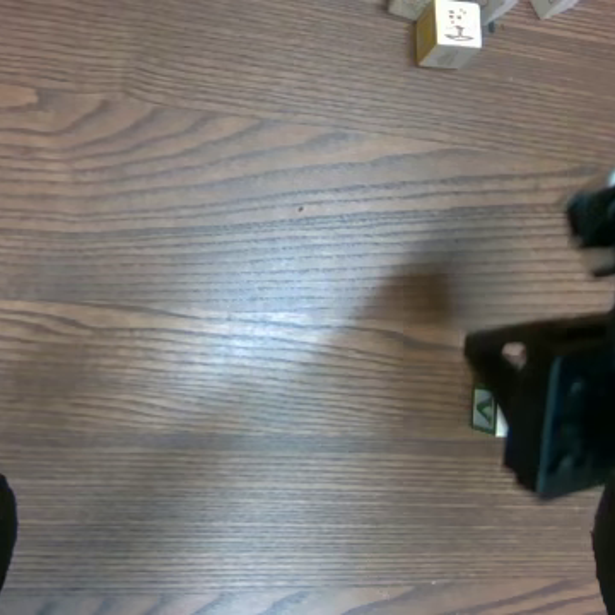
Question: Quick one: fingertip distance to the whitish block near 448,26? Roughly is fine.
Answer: 338 mm

